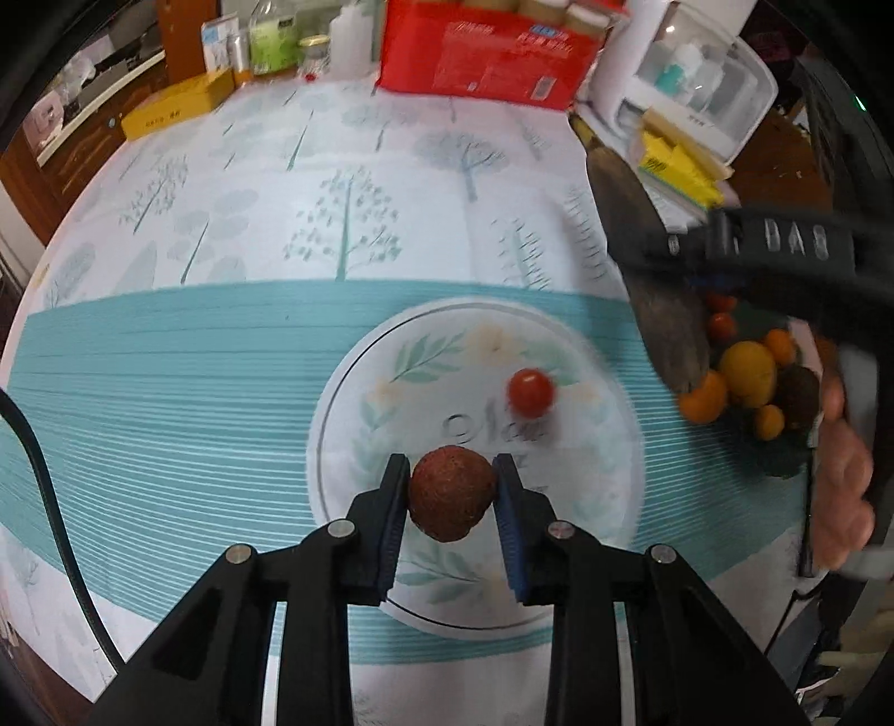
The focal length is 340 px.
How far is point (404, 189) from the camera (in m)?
0.249
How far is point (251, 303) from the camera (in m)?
0.193
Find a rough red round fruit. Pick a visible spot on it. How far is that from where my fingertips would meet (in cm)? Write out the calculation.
Where the fingertips would meet: pixel (444, 467), depth ≈ 13.1 cm
Rough red round fruit: pixel (451, 482), depth ≈ 9.7 cm
Ahead = object depth − fingertip depth = 9.7 − 13.1 = -3.4 cm
Right of the fingertips ≈ 0.2 cm
Down from the fingertips ≈ -0.4 cm
Total distance = √(ahead² + right² + down²) = √((-3.4)² + 0.2² + (-0.4)²) = 3.4 cm
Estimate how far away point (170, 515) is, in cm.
13.8
